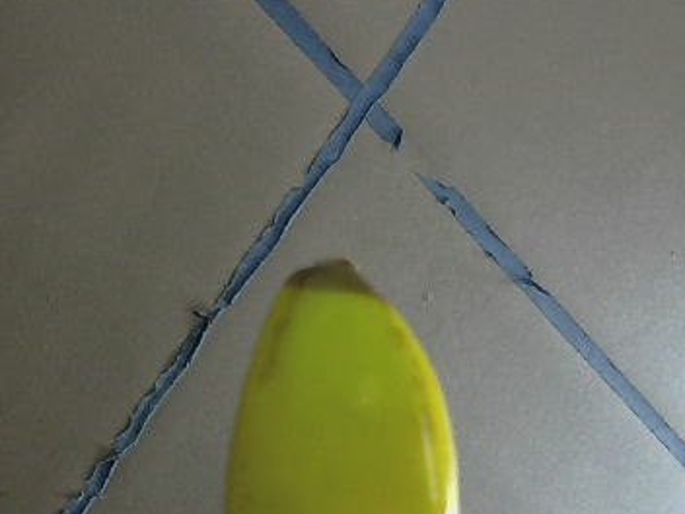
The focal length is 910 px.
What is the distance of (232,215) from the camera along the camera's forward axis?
0.34 metres

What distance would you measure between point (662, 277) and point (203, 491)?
0.28 m

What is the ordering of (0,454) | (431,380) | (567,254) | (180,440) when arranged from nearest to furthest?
(431,380) < (0,454) < (180,440) < (567,254)

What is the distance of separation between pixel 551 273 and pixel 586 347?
4.6cm

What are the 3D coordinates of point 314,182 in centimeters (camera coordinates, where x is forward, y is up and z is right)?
(36.4, 3.0, -1.1)

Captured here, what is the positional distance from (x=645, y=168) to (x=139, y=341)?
28.5 centimetres

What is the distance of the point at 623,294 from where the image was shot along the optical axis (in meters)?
0.48

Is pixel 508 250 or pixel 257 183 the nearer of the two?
pixel 257 183

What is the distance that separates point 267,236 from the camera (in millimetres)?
354

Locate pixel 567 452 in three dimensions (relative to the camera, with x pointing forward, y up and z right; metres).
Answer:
(0.462, -0.098, 0.112)

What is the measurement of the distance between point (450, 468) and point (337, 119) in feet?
0.82

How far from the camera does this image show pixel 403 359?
134 millimetres

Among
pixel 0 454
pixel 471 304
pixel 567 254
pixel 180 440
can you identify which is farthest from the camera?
pixel 567 254

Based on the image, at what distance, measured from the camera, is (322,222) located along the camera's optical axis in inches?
14.49

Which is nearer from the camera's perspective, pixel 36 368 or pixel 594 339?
pixel 36 368

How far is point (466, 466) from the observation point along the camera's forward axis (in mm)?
423

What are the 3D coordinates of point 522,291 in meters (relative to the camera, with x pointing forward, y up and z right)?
(0.436, -0.016, 0.084)

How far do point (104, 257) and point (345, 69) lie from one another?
0.13m

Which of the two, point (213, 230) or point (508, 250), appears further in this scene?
point (508, 250)

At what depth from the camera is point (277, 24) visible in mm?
349

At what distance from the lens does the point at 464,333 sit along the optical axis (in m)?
0.42

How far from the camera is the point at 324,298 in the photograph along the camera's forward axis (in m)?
0.14

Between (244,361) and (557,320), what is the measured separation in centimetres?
17.3
